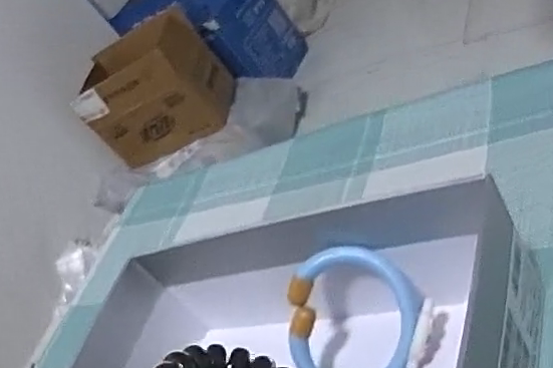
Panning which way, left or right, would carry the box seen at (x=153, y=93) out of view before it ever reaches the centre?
right
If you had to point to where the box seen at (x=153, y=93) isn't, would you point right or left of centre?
right
